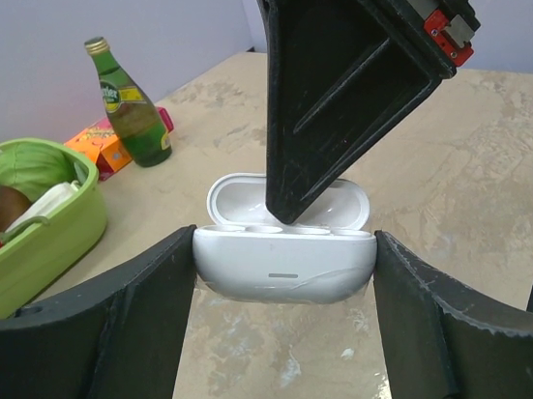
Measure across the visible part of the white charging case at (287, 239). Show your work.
Physical span: about 6.3 cm
Edge pixels: (193, 235), (375, 243)
Span in pixels = sqrt((375 - 193)^2 + (243 - 235)^2) = 182 px
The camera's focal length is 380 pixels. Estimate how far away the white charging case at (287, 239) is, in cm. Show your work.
Depth = focal length * physical span / span in pixels = 380 * 6.3 / 182 = 13.2 cm
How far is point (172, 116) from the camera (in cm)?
69.3
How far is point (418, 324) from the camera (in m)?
0.09
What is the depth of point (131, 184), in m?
0.54
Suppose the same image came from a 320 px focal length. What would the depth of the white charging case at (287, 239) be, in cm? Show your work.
Depth = focal length * physical span / span in pixels = 320 * 6.3 / 182 = 11.1 cm
